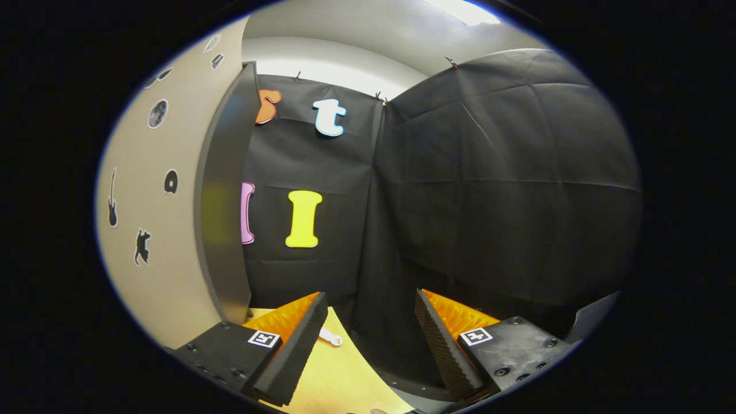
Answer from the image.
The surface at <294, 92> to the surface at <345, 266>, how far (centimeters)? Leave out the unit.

40.4

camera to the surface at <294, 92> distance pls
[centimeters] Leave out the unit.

26.1

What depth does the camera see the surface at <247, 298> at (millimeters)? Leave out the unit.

173

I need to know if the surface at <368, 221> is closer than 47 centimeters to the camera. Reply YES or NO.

YES

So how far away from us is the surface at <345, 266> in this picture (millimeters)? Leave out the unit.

347

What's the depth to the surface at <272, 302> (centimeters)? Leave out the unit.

27.2

